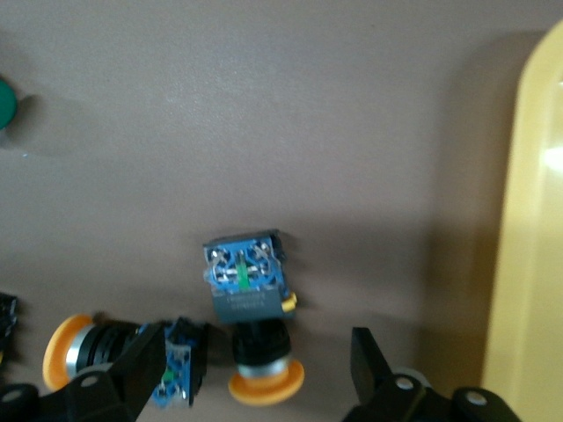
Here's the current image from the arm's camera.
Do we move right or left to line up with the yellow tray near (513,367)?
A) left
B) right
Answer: B
